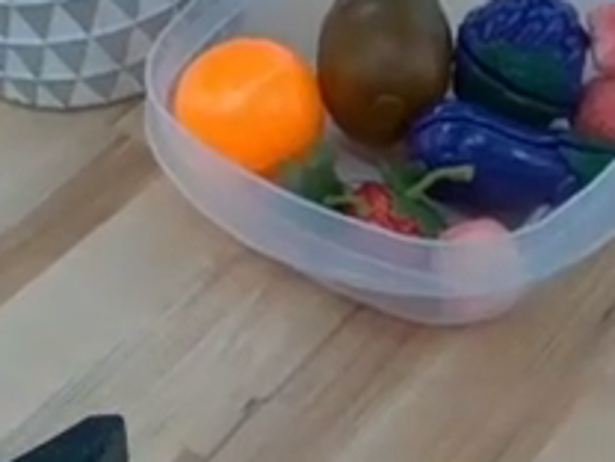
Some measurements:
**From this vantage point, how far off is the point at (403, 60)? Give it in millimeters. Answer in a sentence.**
It's 335 mm away.

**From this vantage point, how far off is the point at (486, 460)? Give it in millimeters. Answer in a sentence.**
It's 282 mm away.

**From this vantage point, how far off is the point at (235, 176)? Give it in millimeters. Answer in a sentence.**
It's 298 mm away.

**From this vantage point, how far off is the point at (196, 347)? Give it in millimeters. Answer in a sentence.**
It's 315 mm away.

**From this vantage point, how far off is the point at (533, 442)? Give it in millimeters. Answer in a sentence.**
It's 284 mm away.

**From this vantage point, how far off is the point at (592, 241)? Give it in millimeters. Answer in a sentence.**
It's 294 mm away.

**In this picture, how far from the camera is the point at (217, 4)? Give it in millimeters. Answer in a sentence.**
I'd estimate 385 mm.

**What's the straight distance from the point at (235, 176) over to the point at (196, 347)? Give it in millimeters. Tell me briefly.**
About 60 mm apart.

